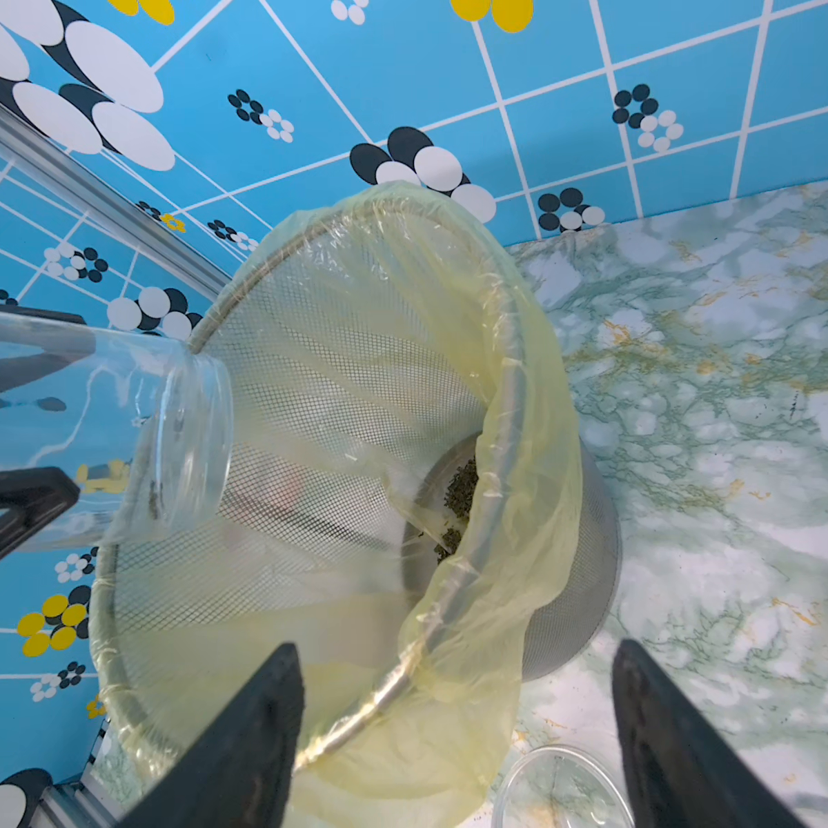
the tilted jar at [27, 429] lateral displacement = left by 14.6 cm
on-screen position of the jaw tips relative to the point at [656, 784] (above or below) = above
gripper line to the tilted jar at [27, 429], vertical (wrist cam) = up by 0.9 cm
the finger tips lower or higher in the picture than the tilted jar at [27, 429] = lower
